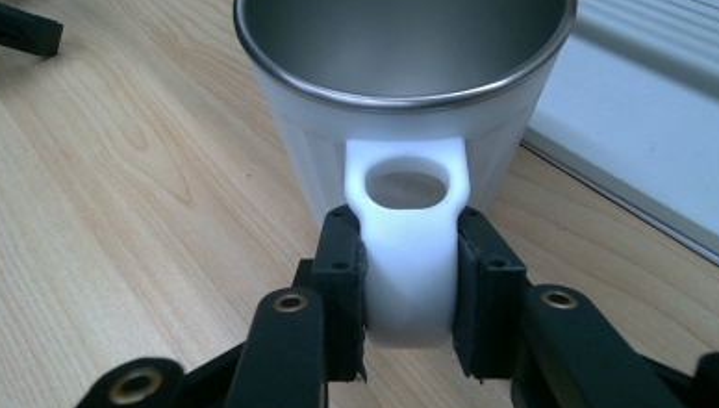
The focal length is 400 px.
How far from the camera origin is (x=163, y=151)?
21.4 centimetres

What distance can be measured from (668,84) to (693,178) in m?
0.06

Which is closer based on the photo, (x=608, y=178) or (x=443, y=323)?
(x=443, y=323)

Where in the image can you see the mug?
(403, 95)

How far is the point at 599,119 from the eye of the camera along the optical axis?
0.18 m

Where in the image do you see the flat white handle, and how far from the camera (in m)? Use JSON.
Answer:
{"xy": [408, 262], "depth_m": 0.078}

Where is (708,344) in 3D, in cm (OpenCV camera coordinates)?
(13.2, 5.3, 14.8)

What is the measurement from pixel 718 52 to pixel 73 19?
0.39 m

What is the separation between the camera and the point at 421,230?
7.9 cm

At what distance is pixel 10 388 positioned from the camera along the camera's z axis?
0.16m

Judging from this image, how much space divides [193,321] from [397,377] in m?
0.09

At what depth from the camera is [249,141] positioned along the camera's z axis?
0.699 feet

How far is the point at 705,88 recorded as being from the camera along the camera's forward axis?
18.7 centimetres

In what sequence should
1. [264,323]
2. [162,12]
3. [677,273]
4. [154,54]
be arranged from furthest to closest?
[162,12]
[154,54]
[677,273]
[264,323]

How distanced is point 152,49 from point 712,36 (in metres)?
0.32

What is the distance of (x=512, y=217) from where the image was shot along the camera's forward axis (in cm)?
17.9

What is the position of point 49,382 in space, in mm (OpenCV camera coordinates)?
(-120, 69, 158)

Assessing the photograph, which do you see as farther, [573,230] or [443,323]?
[573,230]

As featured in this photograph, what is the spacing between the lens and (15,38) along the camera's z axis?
0.24m
